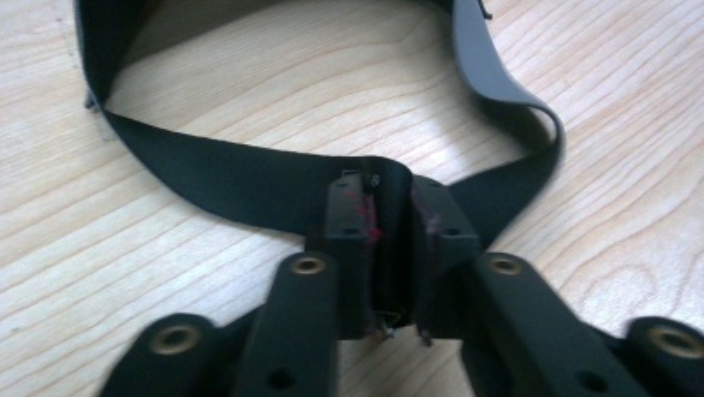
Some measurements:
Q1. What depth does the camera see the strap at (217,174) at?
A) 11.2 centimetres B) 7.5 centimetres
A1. A

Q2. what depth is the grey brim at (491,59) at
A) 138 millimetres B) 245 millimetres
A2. A

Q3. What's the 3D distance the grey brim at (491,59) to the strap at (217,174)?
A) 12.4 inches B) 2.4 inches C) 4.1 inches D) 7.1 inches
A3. C

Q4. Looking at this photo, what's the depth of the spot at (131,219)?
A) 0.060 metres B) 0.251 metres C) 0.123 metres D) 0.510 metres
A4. C

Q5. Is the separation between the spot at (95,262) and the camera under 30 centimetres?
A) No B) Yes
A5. B

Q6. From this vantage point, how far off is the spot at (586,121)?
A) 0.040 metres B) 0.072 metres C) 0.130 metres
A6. C

